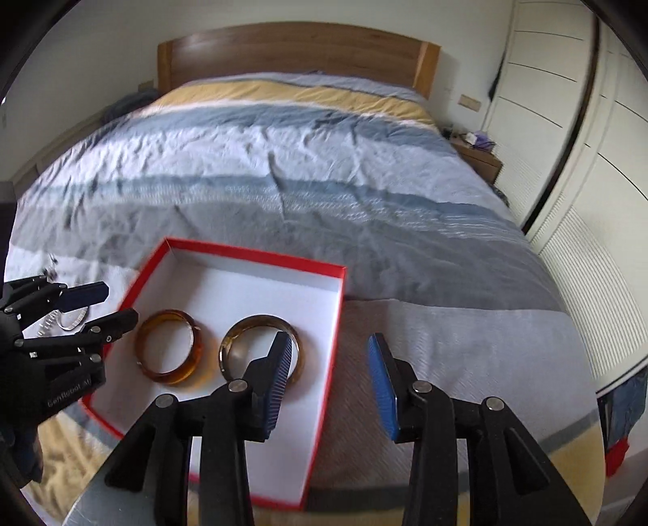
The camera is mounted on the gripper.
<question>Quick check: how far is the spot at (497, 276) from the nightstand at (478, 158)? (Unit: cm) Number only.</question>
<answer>130.9</answer>
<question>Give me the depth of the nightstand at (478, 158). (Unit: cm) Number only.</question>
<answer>120.0</answer>
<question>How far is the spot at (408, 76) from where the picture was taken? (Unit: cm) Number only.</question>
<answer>111.8</answer>
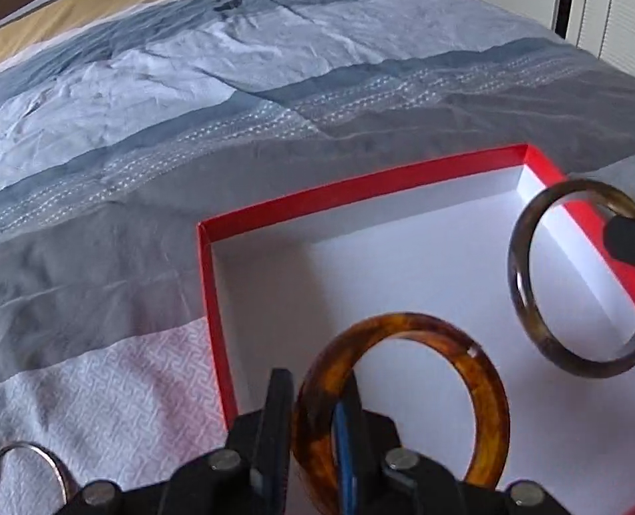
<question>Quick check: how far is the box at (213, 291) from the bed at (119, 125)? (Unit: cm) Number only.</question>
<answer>31.3</answer>
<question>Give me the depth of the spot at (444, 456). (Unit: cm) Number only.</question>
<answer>16.1</answer>
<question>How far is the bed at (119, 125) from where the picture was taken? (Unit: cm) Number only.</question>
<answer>40.0</answer>
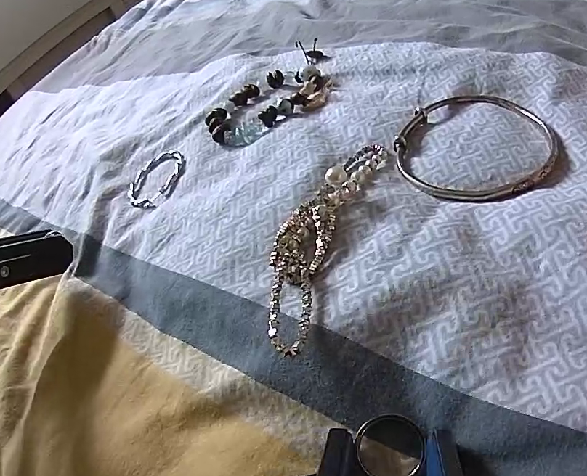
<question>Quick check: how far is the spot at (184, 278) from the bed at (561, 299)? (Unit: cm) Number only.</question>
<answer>14.2</answer>
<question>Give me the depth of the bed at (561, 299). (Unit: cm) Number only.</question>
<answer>11.6</answer>
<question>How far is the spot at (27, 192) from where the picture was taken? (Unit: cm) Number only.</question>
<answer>37.0</answer>
